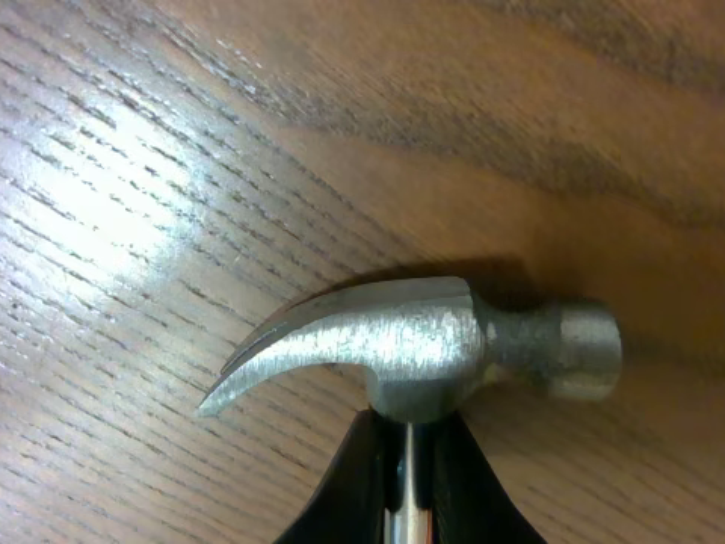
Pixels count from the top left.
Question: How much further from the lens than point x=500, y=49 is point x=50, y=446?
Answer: 4.1 centimetres

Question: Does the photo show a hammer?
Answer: yes

